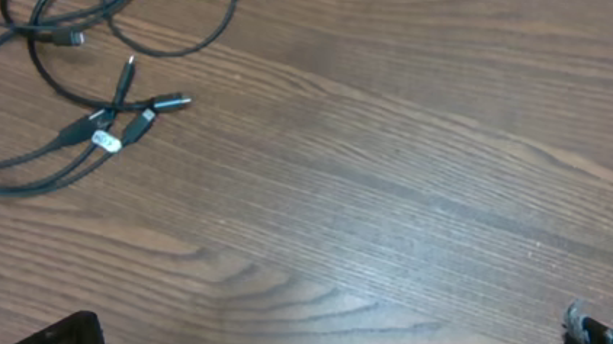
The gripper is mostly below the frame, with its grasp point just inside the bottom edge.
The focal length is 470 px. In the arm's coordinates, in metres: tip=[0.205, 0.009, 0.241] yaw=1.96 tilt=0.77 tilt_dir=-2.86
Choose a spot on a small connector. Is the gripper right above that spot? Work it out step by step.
Small connector: at (66, 38)
Where the gripper would land: (297, 327)
Gap right in the picture ~ -0.194 m
Gap up in the picture ~ 0.219 m
Picture right, in the arm's axes = (cos(yaw), sin(yaw)) = (cos(1.96), sin(1.96)) = (-0.379, 0.925)
Picture up, in the arm's axes = (-sin(yaw), cos(yaw)) = (-0.925, -0.379)
Move = gap right * picture right + gap up * picture up = -0.194 * (-0.379, 0.925) + 0.219 * (-0.925, -0.379) = (-0.129, -0.262) m
New position = tip + move = (0.205, 0.009) + (-0.129, -0.262) = (0.076, -0.253) m
Distance to move = sqrt((-0.129)**2 + (-0.262)**2) = 0.292 m
Lined up (within 0.02 m)? 0.292 >= 0.02, so no
